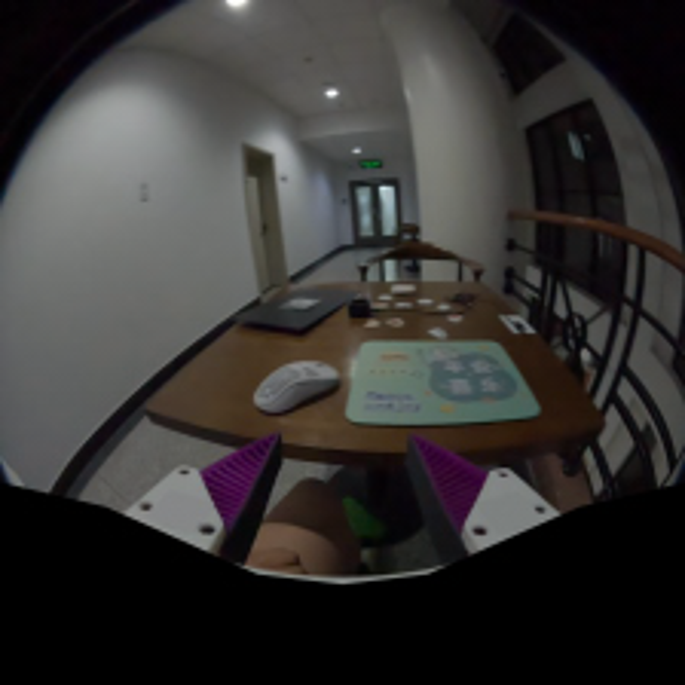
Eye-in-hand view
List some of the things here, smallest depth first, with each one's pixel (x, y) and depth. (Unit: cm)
- small white piece: [178, 506], 6.8 cm
- white computer mouse: [288, 386], 32.4 cm
- green mouse pad: [392, 383], 35.9 cm
- small black box: [359, 307], 59.6 cm
- black laptop: [298, 310], 65.0 cm
- wooden chair: [411, 249], 142.1 cm

